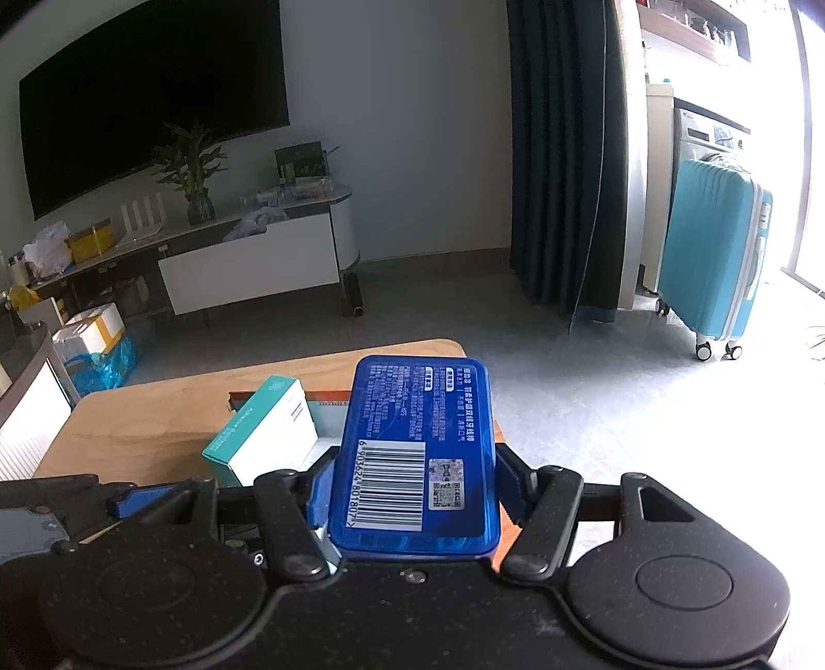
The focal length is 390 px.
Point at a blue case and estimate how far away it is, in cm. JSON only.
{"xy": [413, 482], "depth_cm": 11.1}
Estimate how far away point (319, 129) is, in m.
1.229
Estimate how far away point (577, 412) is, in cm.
87.0
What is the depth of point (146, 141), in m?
1.039
